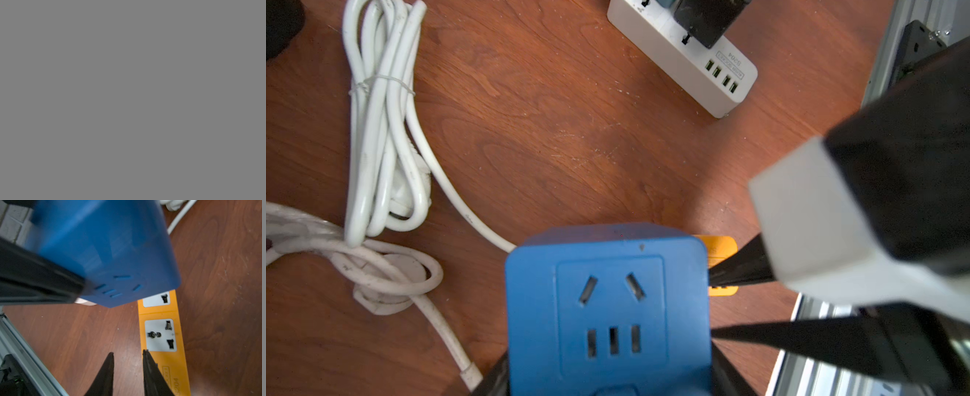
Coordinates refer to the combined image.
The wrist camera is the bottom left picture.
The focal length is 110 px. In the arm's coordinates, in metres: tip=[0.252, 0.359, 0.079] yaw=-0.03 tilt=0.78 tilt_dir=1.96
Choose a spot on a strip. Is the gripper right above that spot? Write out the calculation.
Strip: at (162, 335)
Spot straight below the gripper: (143, 350)
Offset right in the image ~ 0.022 m
Offset up in the image ~ 0.016 m
Image right, in the arm's axes = (cos(yaw), sin(yaw)) = (cos(-0.03), sin(-0.03)) = (1.000, -0.030)
Image up, in the arm's axes = (-sin(yaw), cos(yaw)) = (0.030, 1.000)
Move = offset right * image right + offset up * image up = 0.022 * (1.000, -0.030) + 0.016 * (0.030, 1.000) = (0.022, 0.015) m
New position = tip + move = (0.252, 0.359) + (0.022, 0.015) = (0.274, 0.374) m
Length of the move = sqrt(0.022**2 + 0.015**2) = 0.027 m
Lined up (within 0.02 m)? 0.027 >= 0.02, so no
